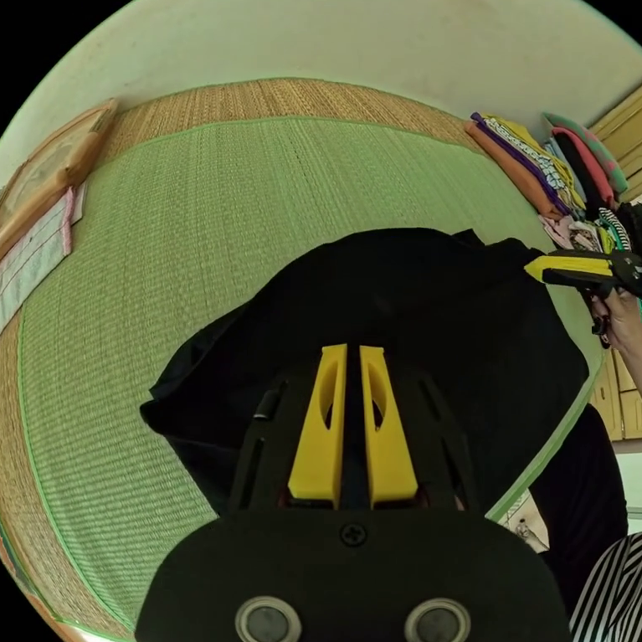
Please report the distance between the lens and the point at 372,531. Tell me briefly. Looks like 3.9 centimeters.
Checking: how far is the point at 313,536 from my camera right now? Tell me briefly. Around 4.0 centimeters.
Tell me if the point at 256,523 is beyond 2 centimeters from the camera. Yes or no? Yes
Report the depth value at the point at 413,515. Tell me briefly. Somewhere near 4.1 centimeters.
the depth at the point at 273,535? Tell me briefly. Approximately 4.1 centimeters.
The point at 286,546 — depth? Tell me briefly. Roughly 3.8 centimeters from the viewpoint.
